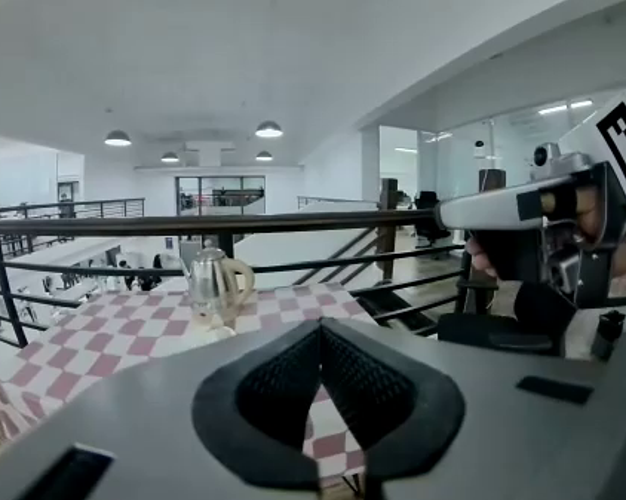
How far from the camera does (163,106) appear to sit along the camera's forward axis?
3.95 metres

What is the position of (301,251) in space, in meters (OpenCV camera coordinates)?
(-0.124, 0.020, 2.519)

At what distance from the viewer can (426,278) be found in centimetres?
123.2

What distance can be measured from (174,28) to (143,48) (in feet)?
2.48

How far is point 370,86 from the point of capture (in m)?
2.36

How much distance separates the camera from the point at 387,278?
2.77m

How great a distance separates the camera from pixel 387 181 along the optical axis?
8.067 feet

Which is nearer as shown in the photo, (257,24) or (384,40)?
(384,40)

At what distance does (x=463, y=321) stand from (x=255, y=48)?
4.29 meters

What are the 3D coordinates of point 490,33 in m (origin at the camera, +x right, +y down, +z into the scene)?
(1.176, -1.326, 0.783)

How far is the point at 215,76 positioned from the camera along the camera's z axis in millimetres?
3219

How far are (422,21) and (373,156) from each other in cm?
225.6

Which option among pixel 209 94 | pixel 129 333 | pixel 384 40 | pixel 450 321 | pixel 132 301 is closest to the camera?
pixel 129 333

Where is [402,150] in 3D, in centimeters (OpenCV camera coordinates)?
(182.1, -194.3, 399.5)

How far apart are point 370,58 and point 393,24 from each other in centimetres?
61.6

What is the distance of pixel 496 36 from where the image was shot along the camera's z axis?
2.520 ft

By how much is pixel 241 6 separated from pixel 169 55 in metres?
1.63

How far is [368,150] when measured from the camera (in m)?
3.41

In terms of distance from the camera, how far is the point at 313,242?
2554 mm

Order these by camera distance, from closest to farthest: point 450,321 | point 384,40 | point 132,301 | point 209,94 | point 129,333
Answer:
point 129,333
point 132,301
point 450,321
point 384,40
point 209,94

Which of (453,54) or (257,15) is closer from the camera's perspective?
(453,54)

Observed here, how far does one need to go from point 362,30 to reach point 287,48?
4.255 ft

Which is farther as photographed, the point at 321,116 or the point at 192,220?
the point at 321,116
